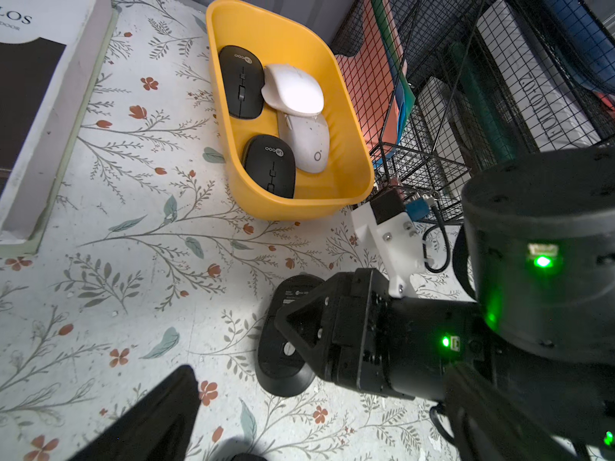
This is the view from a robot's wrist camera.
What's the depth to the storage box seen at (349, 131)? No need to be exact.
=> 31 cm or so.
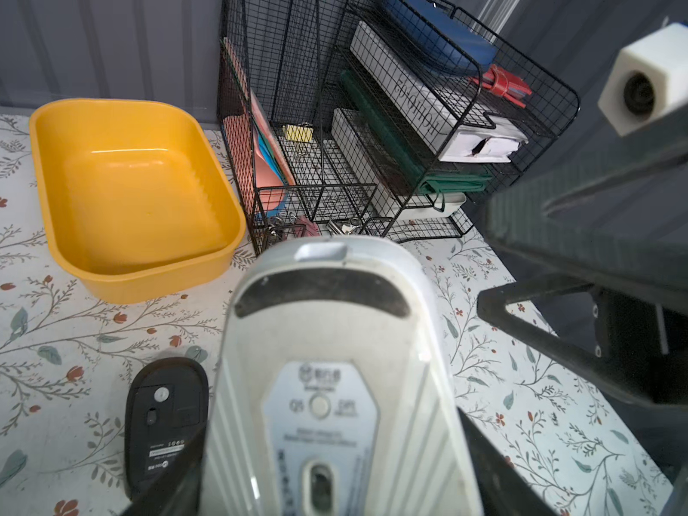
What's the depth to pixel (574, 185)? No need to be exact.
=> 7 cm or so.
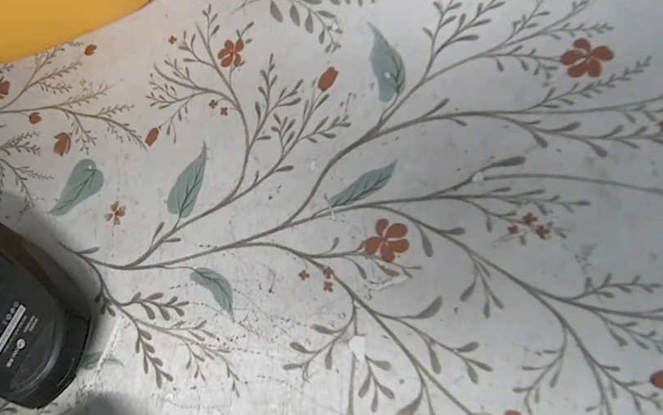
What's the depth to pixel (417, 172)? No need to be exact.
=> 22 cm or so.
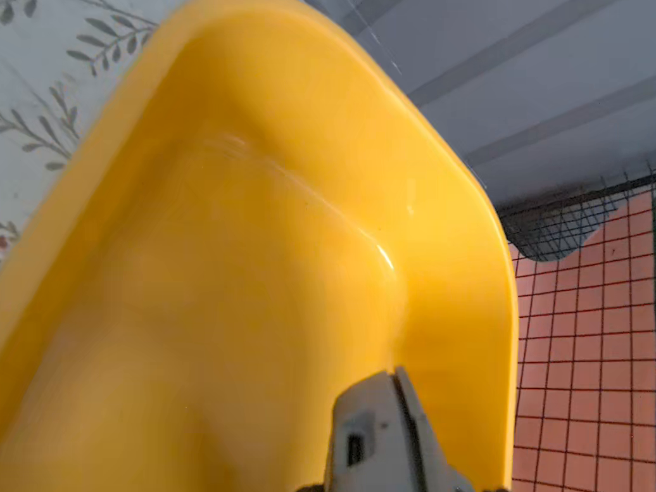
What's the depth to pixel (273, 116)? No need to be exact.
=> 16 cm or so.
